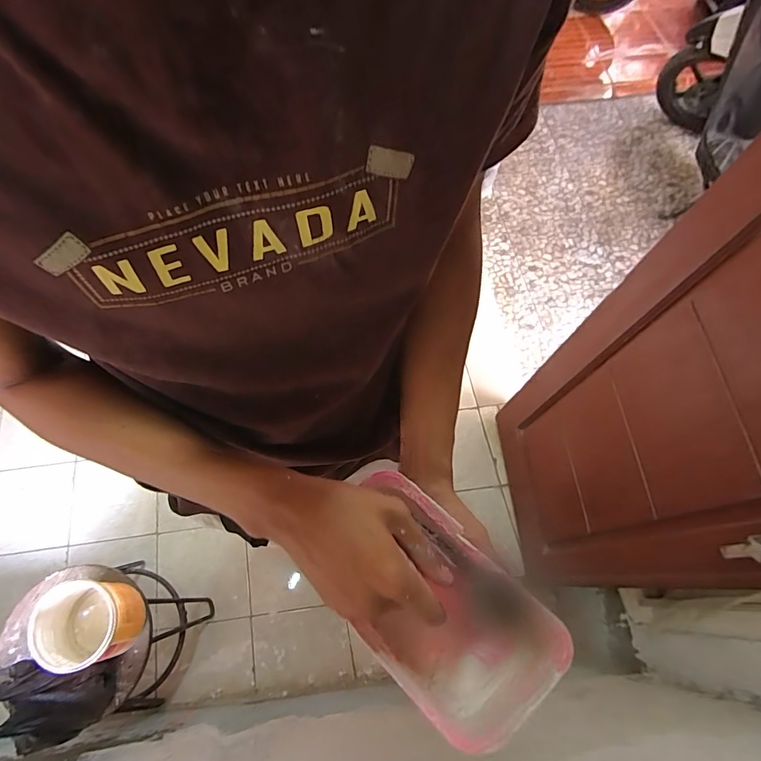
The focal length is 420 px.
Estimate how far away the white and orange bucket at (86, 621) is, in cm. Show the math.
Opposite edges: (27, 627), (145, 627)
True size: about 24.1 cm
Apparent size = 145 - 27 = 118 px
Depth = focal length * true size / apparent size = 420 * 24.1 / 118 = 85.8 cm
